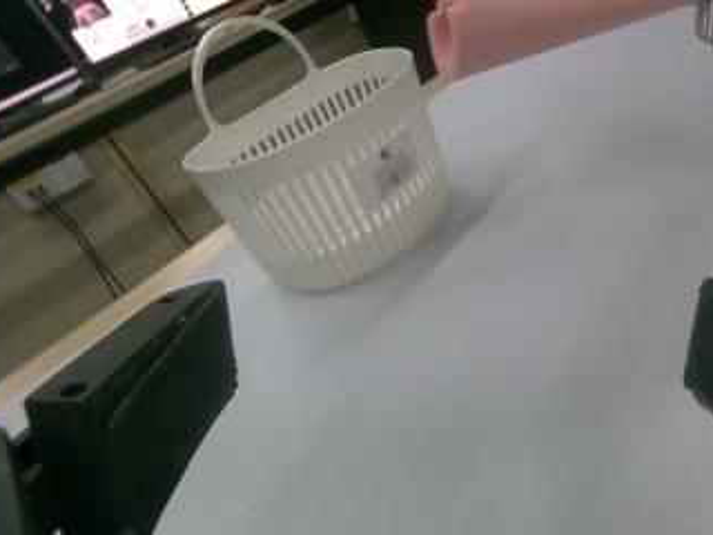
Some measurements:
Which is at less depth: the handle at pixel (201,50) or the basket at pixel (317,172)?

Closer: the basket

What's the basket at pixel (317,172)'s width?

It's about 15.9 cm across.

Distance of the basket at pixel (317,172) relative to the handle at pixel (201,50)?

Somewhere around 12.2 cm.

